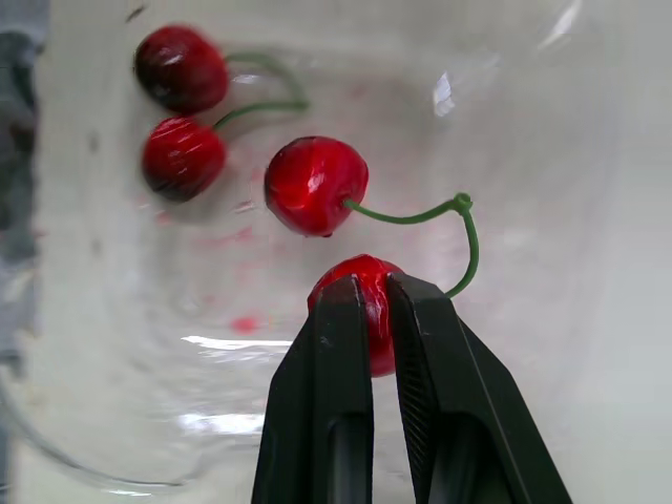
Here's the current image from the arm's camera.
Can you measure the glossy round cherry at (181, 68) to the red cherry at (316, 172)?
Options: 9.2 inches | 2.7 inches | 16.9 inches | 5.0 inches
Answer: 2.7 inches
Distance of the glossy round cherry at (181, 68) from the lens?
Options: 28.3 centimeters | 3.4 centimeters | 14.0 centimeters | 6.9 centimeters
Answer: 14.0 centimeters
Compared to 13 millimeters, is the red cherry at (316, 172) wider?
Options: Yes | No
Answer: Yes
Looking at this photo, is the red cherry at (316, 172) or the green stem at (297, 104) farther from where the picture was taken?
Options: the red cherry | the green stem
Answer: the green stem
